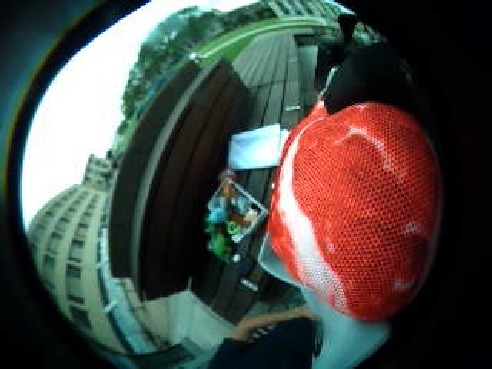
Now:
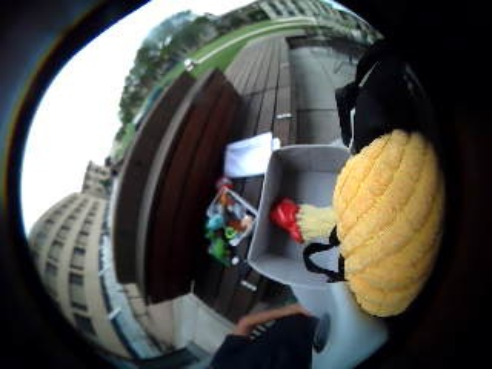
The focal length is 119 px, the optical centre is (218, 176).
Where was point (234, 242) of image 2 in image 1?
[236, 238]
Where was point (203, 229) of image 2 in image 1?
[203, 224]
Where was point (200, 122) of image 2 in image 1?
[204, 110]
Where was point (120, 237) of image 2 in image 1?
[115, 230]
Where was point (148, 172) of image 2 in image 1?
[147, 161]
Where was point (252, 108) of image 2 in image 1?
[259, 99]
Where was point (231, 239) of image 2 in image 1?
[233, 234]
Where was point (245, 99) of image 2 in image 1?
[252, 90]
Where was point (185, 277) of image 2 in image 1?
[182, 273]
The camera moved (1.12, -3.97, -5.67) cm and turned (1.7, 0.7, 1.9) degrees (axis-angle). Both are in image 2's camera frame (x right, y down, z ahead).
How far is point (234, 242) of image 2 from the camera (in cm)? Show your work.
Same point in image 1: (236, 238)
Lens distortion: too large to triangulate
Depth by eye ≈ 77.5 cm
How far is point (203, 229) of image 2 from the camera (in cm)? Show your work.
Same point in image 1: (203, 224)
Lens distortion: small
Corrected for the turn = (203, 224) rotated by (-1.7, -0.7, -1.9) degrees = (203, 229)
Disparity in x = 203 − 203 = 0 px, too small to triangulate
Depth by eye ≈ 96.5 cm
